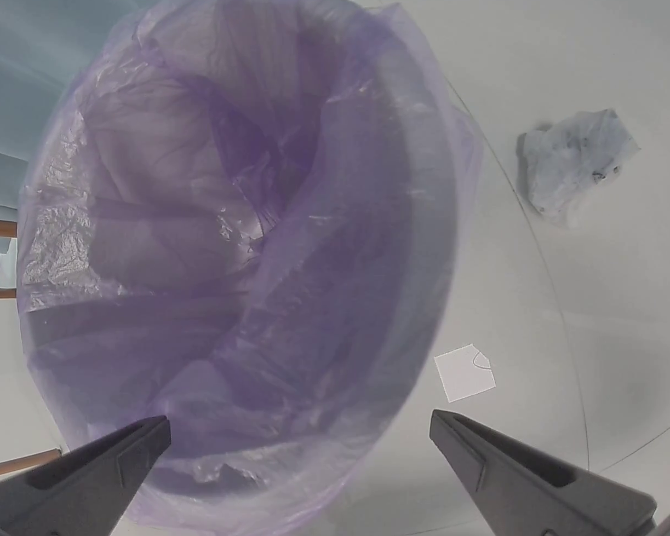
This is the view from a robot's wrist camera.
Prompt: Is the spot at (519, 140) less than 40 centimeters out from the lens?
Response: Yes.

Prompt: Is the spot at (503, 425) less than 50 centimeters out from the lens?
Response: Yes.

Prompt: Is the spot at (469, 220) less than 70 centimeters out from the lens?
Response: Yes.

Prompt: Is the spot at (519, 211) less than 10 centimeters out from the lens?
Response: No.

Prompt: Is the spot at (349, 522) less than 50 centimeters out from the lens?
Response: Yes.

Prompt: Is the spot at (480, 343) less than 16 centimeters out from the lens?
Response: No.

